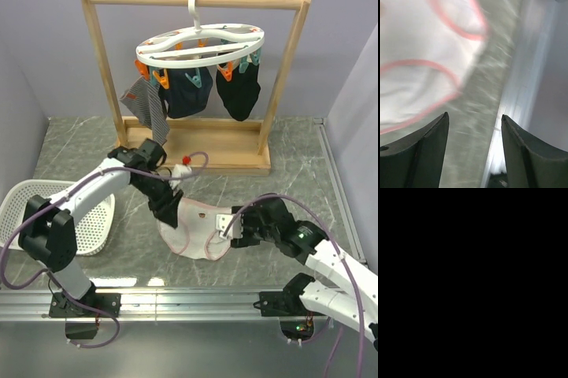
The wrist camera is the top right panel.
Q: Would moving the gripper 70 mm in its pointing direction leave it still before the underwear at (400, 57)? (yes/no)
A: yes
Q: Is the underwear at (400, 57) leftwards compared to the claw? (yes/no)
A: yes
